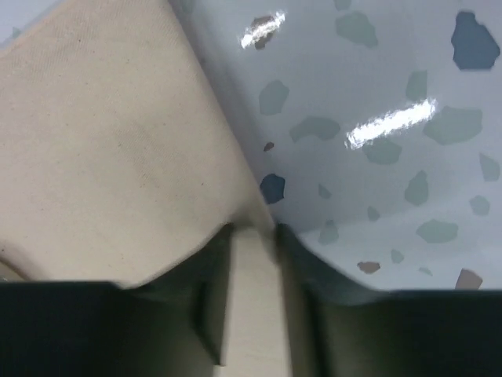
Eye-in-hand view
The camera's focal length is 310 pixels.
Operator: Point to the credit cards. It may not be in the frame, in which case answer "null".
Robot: null
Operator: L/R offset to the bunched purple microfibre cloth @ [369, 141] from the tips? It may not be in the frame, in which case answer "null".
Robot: null
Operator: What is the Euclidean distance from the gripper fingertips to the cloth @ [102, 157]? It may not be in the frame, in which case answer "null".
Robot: Looks like 3.1 inches.
